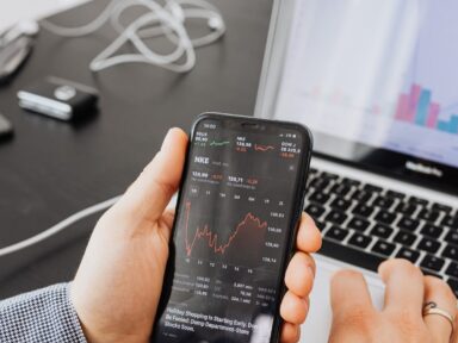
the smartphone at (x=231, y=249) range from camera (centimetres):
63.9
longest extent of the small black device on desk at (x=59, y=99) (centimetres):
6.5
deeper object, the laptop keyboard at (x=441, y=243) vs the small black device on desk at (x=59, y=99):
small black device on desk
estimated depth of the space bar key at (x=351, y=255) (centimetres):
73.5
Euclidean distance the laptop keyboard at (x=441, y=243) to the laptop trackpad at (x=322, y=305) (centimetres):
10.4
